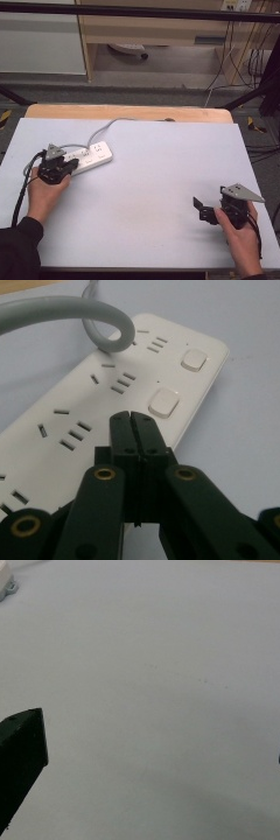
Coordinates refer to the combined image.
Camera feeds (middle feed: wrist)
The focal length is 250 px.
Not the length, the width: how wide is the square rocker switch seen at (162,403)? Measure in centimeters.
~1cm

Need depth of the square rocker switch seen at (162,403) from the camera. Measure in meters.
~0.13m

